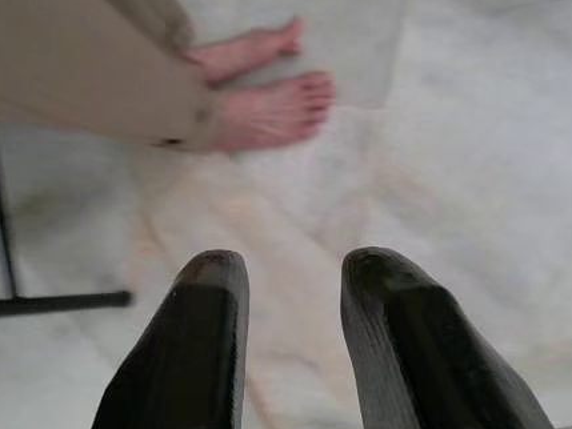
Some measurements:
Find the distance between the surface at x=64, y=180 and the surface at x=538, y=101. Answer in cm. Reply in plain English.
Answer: Roughly 67.0 centimetres in a straight line.
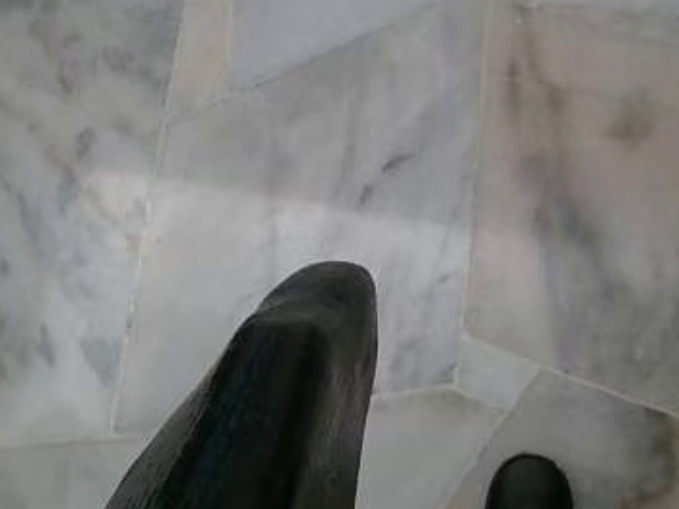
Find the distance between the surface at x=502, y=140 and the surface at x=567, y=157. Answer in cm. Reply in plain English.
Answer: Roughly 6.1 centimetres in a straight line.
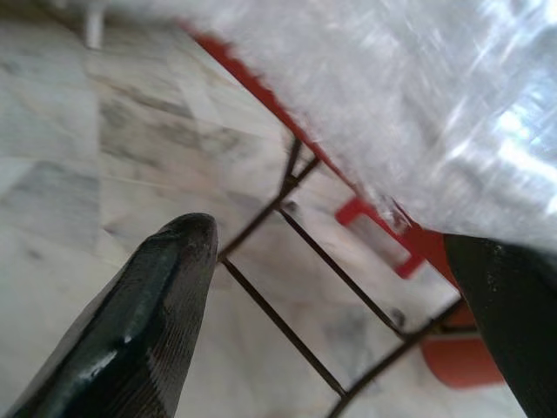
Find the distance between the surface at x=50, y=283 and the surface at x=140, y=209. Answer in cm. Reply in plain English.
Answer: Roughly 25.4 centimetres in a straight line.
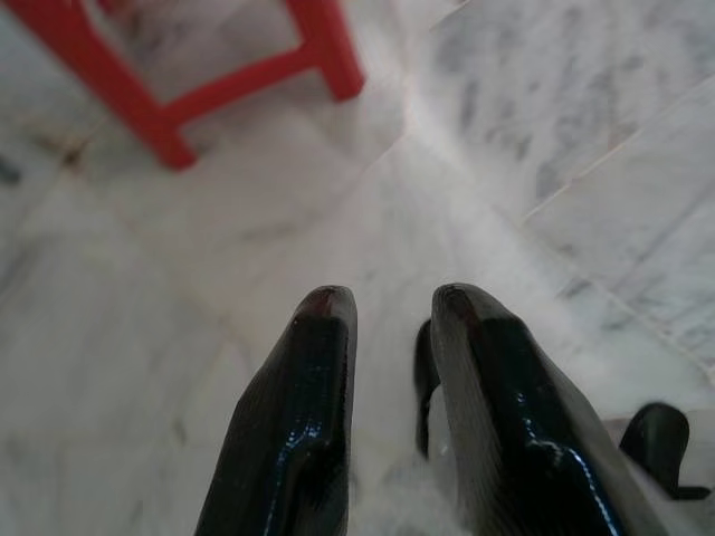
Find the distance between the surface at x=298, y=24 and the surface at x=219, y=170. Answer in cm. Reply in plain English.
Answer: Roughly 32.6 centimetres in a straight line.
